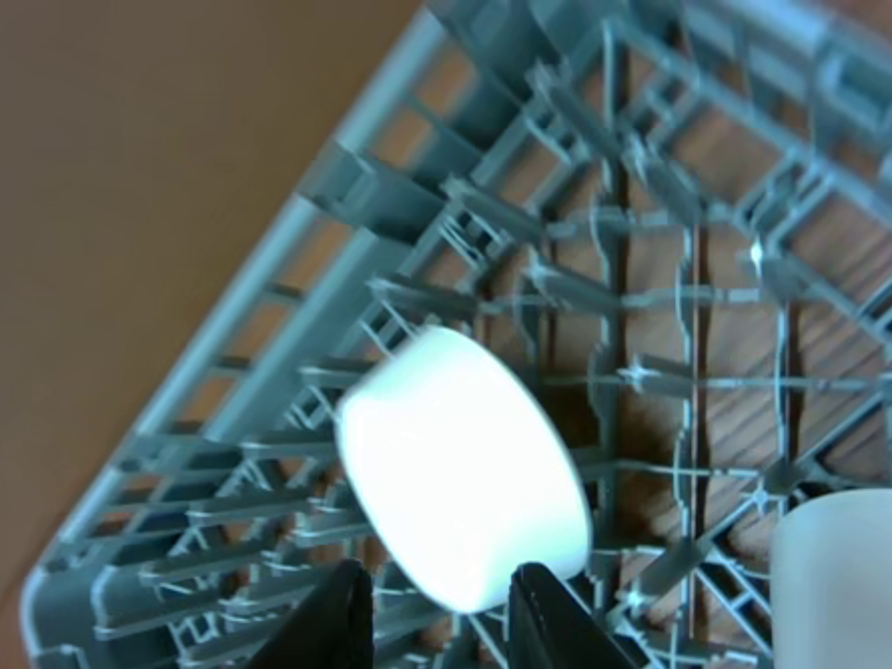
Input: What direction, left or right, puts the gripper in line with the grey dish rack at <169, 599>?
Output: Left, that's it.
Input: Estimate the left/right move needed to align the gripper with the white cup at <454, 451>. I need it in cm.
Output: 0.5 cm right to line up with the white cup at <454, 451>.
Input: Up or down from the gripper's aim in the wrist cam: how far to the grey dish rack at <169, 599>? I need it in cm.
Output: 25.5 cm down.
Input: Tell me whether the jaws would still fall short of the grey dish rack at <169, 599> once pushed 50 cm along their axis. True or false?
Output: false
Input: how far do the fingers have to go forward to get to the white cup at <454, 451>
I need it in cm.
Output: About 13.8 cm, forward only.
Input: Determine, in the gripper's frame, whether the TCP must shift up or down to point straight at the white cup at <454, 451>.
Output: In the gripper frame, pointing straight at the white cup at <454, 451> requires the gripper to move down.
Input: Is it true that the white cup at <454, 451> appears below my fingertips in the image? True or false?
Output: False.
